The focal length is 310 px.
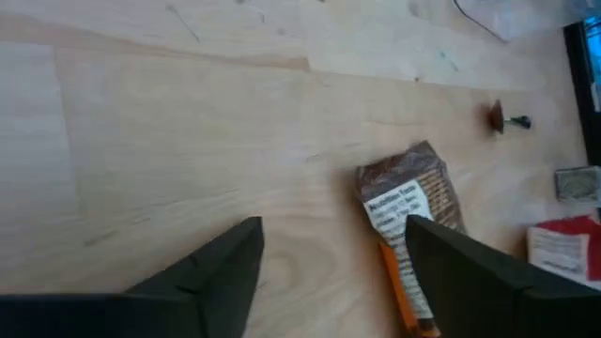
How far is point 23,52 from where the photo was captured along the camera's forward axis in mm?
73

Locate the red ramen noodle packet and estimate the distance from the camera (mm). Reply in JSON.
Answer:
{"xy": [565, 253], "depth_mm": 215}

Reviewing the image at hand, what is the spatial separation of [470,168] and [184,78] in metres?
0.20

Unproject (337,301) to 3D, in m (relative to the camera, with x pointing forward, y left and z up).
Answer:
(0.128, -0.015, -0.055)

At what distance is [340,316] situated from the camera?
0.422 feet

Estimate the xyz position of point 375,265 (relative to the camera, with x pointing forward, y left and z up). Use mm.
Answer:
(145, -35, -45)

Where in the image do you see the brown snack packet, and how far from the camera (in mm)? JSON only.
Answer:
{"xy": [400, 199], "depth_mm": 139}

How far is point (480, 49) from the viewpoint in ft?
0.83

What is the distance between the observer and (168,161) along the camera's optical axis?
3.61 inches

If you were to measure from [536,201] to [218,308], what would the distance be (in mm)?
350

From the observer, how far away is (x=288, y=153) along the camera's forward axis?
0.394 feet

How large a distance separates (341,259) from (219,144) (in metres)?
0.07

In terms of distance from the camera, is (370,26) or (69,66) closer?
(69,66)

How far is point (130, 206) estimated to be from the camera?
3.32 inches

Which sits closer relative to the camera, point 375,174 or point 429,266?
point 429,266

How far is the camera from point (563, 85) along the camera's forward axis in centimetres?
42.8

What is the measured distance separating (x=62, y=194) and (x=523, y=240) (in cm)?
33.2

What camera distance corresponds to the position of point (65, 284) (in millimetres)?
74
